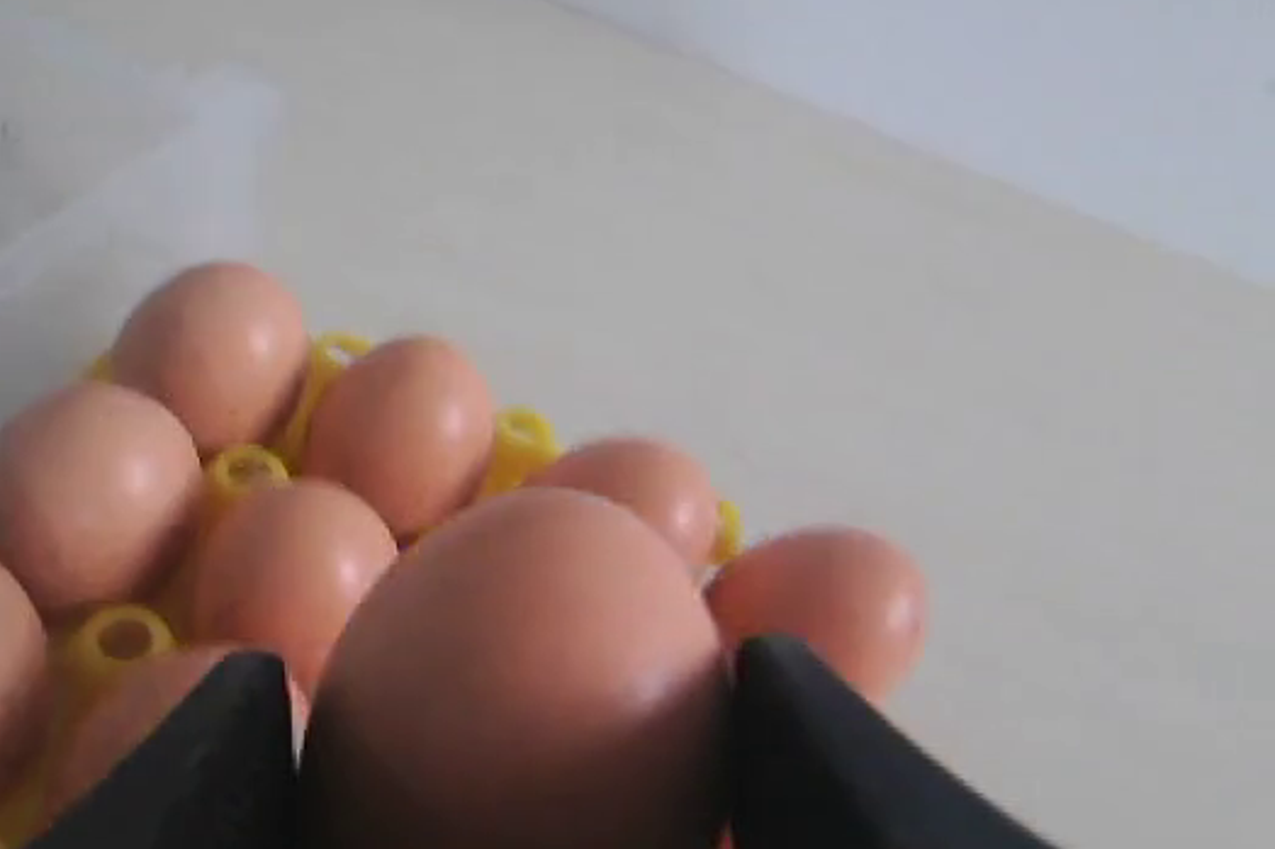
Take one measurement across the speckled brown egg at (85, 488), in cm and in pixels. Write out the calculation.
Physical span: about 3.9 cm
Edge pixels: (19, 417), (161, 570)
Apparent span = sqrt((161 - 19)^2 + (570 - 417)^2) = 209 px
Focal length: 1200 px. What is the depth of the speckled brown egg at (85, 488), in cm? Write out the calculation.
Depth = focal length * physical span / apparent span = 1200 * 3.9 / 209 = 22.4 cm
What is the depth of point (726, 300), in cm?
41.7
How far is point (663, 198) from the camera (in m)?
0.450
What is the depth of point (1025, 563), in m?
0.367
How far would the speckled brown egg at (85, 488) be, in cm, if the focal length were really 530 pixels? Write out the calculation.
Depth = focal length * physical span / apparent span = 530 * 3.9 / 209 = 9.9 cm
